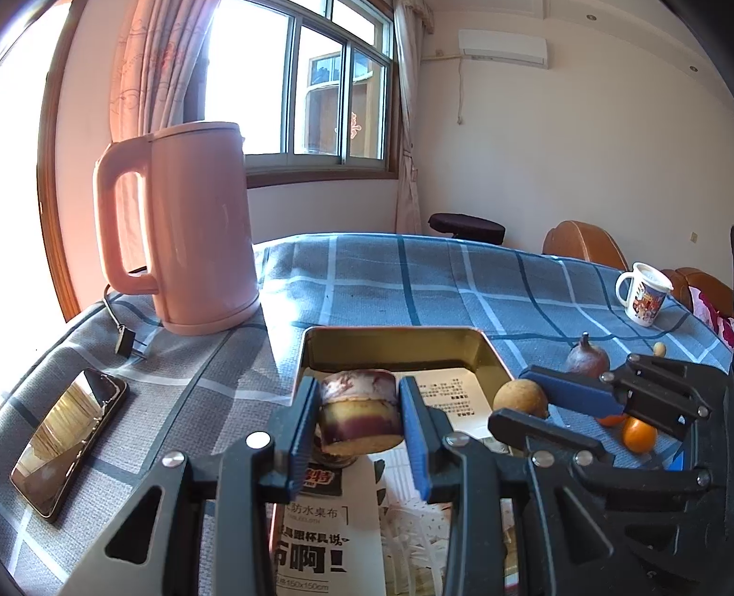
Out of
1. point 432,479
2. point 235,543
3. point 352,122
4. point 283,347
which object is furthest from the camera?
point 352,122

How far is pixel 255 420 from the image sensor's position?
18.7cm

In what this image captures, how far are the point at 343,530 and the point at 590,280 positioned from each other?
0.57 m

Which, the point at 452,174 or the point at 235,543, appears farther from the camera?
the point at 452,174

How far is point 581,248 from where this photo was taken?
1.15m

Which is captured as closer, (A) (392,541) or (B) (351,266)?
(A) (392,541)

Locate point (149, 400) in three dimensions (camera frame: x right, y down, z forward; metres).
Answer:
(-0.183, 0.084, 0.182)

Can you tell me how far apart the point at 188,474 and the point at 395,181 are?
8.222 ft

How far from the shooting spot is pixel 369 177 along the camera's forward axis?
1.95m

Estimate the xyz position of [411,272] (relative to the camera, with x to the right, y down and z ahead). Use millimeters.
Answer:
(63, -36, 410)

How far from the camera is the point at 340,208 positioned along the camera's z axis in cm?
175.3

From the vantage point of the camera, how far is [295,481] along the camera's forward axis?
6.8 cm

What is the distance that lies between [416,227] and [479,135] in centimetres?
104.2

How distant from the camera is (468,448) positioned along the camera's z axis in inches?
2.81

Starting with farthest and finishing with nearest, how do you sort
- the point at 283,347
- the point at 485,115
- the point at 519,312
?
the point at 485,115 > the point at 519,312 > the point at 283,347

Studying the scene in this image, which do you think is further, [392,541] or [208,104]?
[208,104]

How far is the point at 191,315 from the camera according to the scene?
27.4 cm

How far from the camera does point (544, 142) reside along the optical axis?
1.84 metres

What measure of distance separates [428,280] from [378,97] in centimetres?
222.3

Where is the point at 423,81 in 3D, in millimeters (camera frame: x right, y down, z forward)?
(543, -2020, 2100)

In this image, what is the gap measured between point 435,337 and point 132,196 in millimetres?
915

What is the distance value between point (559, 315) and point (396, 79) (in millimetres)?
2375

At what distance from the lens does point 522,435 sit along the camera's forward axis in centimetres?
9.8
